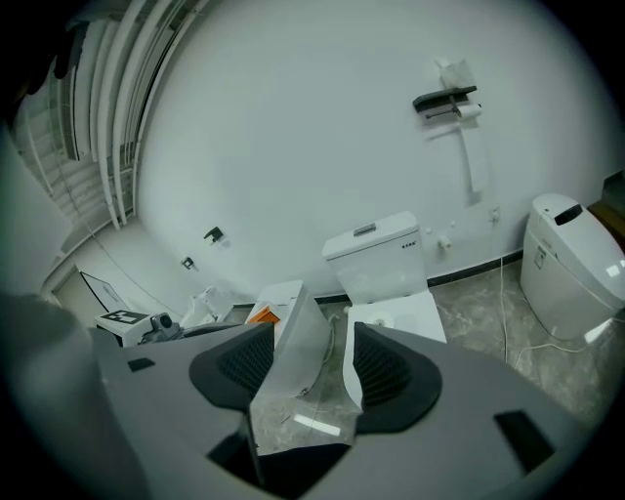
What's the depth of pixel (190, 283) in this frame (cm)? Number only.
245.9
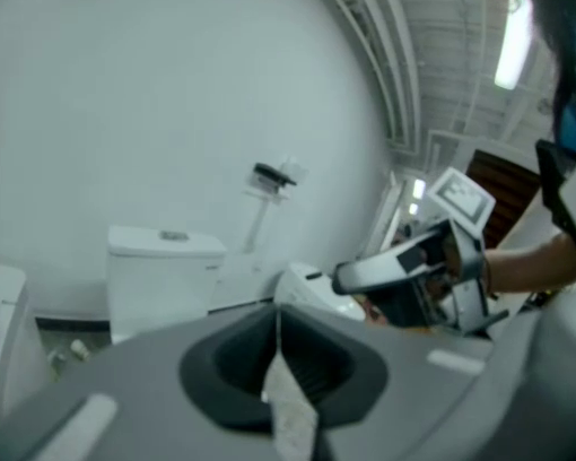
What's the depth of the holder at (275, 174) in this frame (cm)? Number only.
92.8
